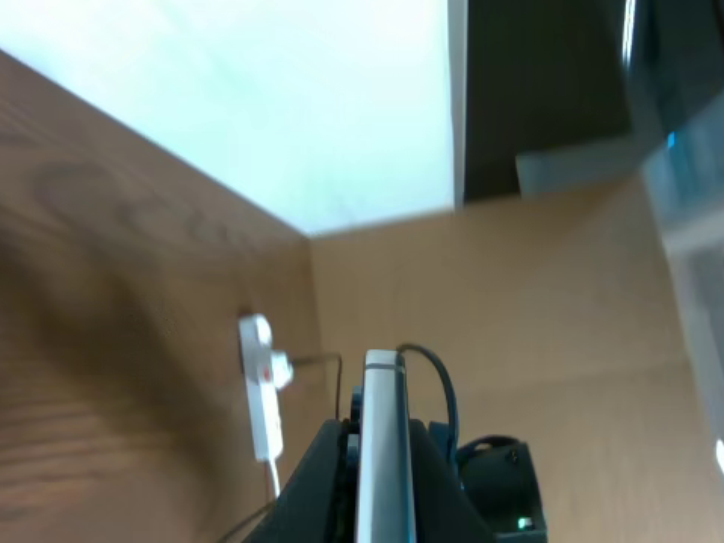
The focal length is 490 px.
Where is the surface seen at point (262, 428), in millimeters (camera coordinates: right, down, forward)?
(-143, 225, 706)

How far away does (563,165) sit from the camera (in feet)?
3.467

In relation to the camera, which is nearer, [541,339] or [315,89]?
[315,89]

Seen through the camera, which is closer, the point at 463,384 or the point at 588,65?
the point at 588,65

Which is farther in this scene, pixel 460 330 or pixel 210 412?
pixel 460 330

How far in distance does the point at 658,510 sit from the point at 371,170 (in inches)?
33.80

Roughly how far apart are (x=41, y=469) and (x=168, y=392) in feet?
0.565

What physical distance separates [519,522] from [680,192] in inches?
133.38

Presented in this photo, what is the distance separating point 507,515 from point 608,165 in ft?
3.064

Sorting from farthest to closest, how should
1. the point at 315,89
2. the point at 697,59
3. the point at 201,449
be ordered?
the point at 697,59 > the point at 201,449 > the point at 315,89

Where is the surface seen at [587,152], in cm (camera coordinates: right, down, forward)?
(48.7, -25.9, 104.6)

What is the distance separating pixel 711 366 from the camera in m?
2.838

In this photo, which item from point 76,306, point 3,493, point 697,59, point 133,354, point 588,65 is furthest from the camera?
point 697,59

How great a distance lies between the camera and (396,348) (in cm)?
110.1

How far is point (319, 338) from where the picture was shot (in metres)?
1.144

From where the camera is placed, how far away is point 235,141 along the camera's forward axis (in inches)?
24.57

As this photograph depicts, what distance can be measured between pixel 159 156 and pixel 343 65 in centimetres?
25.8

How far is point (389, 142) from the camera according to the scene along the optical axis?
2.315 feet

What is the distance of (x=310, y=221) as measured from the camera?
1.069 metres

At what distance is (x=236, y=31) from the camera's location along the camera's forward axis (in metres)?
0.417

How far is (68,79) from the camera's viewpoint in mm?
445

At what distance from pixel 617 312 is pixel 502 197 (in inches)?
13.41

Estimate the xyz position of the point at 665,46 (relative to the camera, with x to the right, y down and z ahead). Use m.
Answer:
(1.782, -1.323, 2.806)
